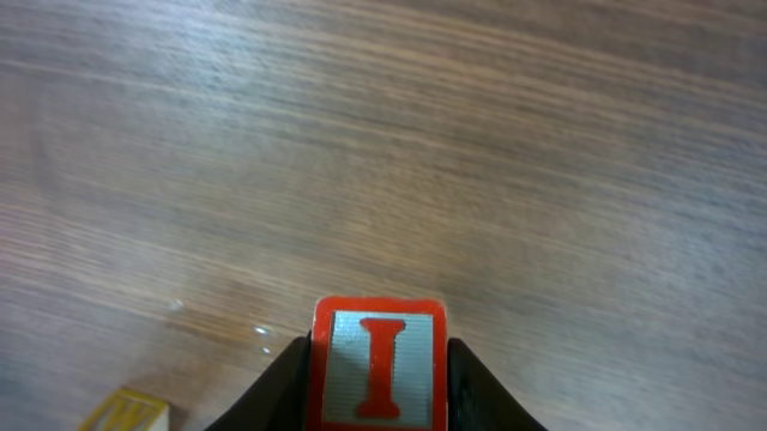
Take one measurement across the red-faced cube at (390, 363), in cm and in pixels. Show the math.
Physical size ≈ 2.9 cm
Edges: (312, 363), (445, 363)
Size in pixels = 445 - 312 = 133 px
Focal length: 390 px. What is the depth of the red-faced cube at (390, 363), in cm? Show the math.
Depth = focal length · physical size / size in pixels = 390 · 2.9 / 133 = 8.5 cm
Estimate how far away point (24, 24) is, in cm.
15.2
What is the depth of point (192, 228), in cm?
16.9
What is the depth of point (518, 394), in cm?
17.2
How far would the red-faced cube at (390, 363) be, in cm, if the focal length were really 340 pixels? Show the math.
Depth = focal length · physical size / size in pixels = 340 · 2.9 / 133 = 7.4 cm
